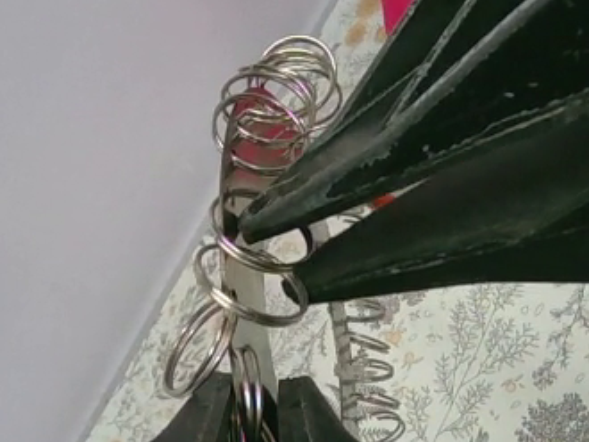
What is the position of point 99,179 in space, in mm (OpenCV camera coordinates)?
(-221, -46, 787)

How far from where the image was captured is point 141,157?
2.656 feet

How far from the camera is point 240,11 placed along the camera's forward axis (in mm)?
823

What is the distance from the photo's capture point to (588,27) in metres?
0.09

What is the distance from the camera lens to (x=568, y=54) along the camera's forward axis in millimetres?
93

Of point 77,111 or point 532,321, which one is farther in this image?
point 77,111

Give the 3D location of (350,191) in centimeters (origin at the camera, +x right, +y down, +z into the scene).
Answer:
(0.9, -0.5, 12.0)

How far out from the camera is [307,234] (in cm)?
14.1

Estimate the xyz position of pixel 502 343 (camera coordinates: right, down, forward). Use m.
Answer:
(0.165, 0.097, 0.548)

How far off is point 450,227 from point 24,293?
0.74 m

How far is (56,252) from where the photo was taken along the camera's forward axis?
0.79 metres

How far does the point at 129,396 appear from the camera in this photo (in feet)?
2.74

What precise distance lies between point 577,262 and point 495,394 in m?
0.46

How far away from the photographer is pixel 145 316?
88.0 centimetres

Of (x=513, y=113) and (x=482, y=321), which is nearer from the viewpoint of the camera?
(x=513, y=113)

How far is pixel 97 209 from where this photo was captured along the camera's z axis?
798 millimetres

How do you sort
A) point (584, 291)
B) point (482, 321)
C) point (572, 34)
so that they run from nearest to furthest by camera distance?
point (572, 34) → point (584, 291) → point (482, 321)

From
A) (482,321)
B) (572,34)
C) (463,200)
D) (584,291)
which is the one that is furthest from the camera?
(482,321)

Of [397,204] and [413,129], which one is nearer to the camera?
[413,129]

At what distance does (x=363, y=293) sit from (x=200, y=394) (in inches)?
1.39

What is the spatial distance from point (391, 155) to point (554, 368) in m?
0.46

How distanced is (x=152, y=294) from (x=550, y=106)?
81.9 cm
